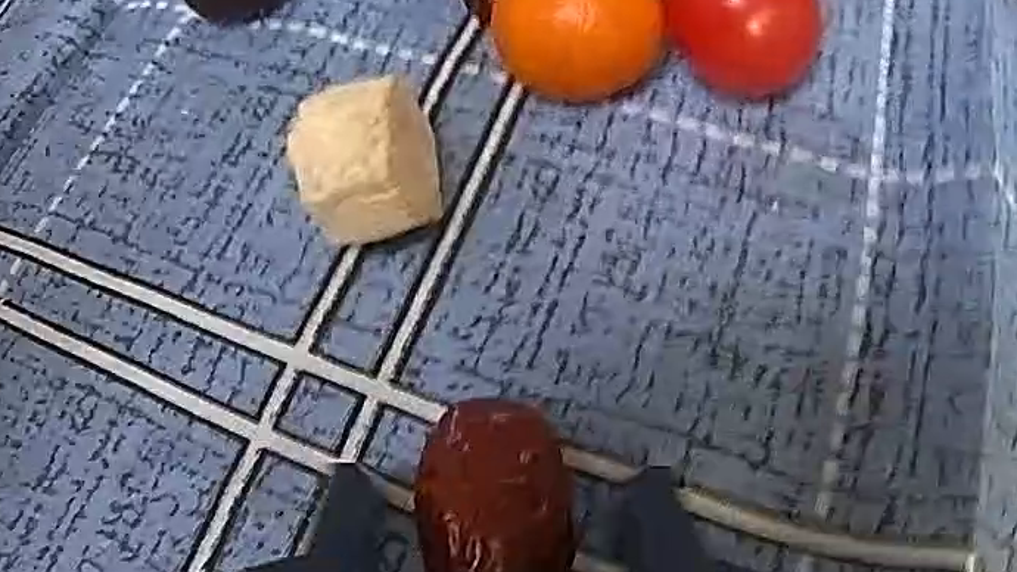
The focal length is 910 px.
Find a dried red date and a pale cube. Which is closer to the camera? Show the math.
Dried red date: pixel (498, 504), depth ≈ 11.4 cm
Pale cube: pixel (366, 158), depth ≈ 14.3 cm
Comparison: 11.4 < 14.3
Answer: dried red date
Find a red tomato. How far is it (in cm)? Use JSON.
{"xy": [745, 18], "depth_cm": 15.3}
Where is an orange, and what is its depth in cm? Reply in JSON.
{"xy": [579, 21], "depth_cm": 16.0}
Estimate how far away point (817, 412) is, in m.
0.134
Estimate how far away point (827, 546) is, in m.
0.121
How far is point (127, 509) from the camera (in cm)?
13.7
